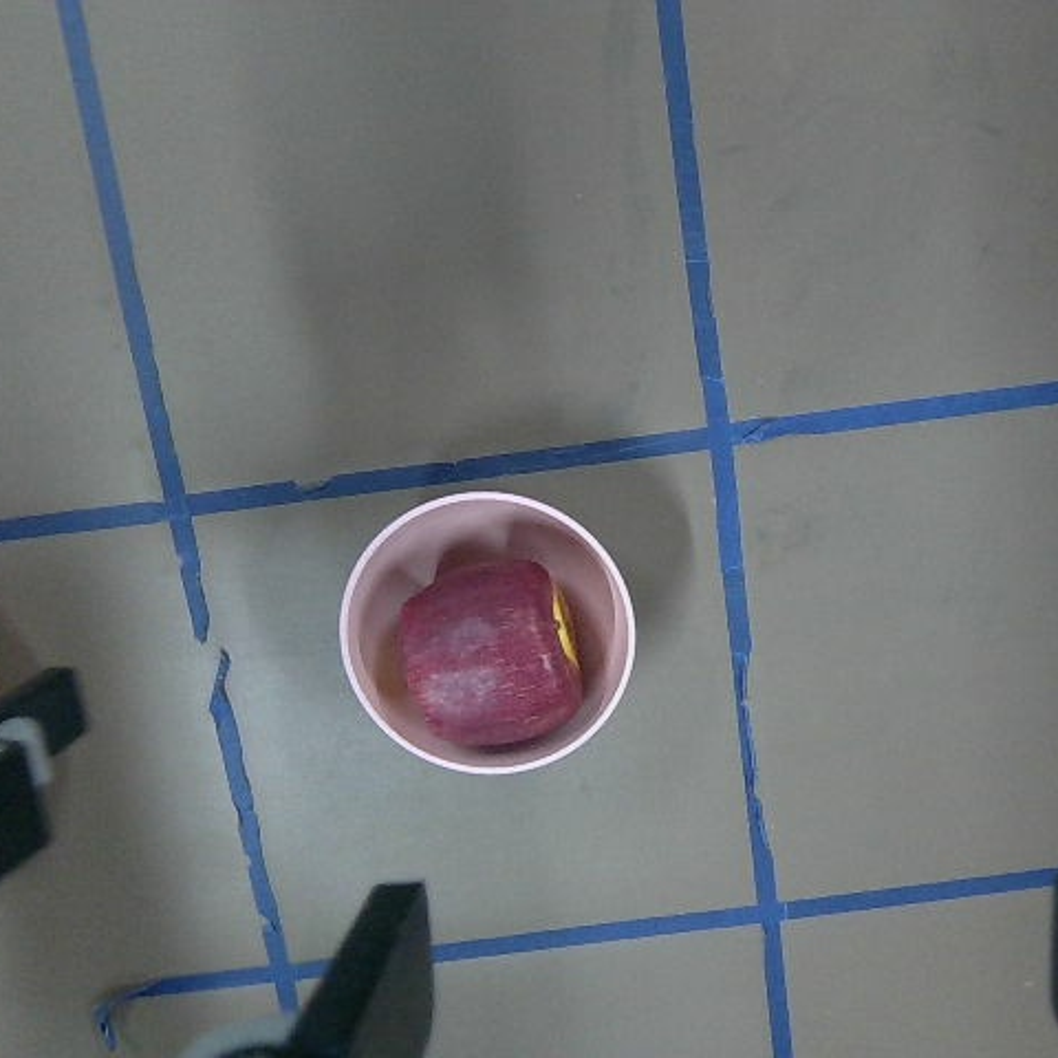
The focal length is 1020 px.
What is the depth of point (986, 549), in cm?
46.3
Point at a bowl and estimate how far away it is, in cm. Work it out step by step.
Pixel: (446, 534)
Edges: (340, 632), (633, 632)
Span in pixels = 633 − 340 = 293 px
Real span ≈ 11.9 cm
Depth = focal length × real span ÷ span in pixels = 1020 × 11.9 ÷ 293 = 41.4 cm
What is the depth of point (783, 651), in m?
0.47
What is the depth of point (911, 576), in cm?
46.5
